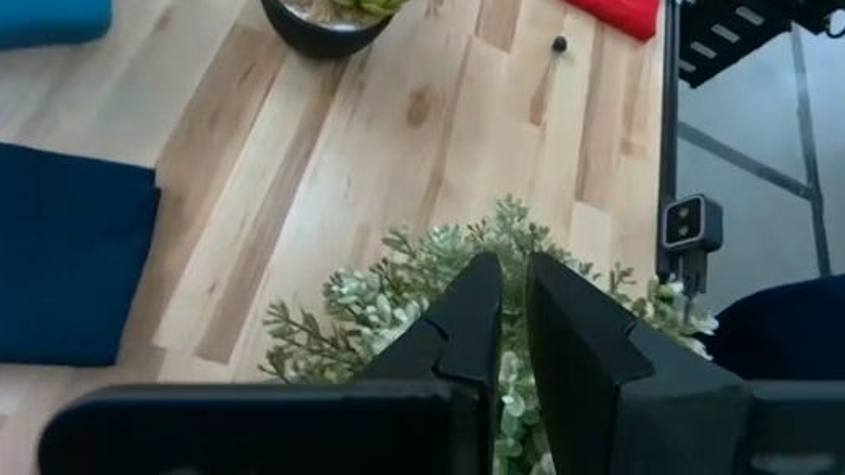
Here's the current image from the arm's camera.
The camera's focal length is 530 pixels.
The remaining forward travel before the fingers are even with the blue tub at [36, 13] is 21.5 cm.
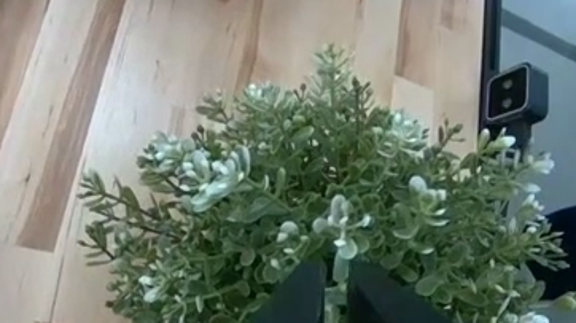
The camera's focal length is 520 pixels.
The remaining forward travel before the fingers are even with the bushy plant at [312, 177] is 7.7 cm.
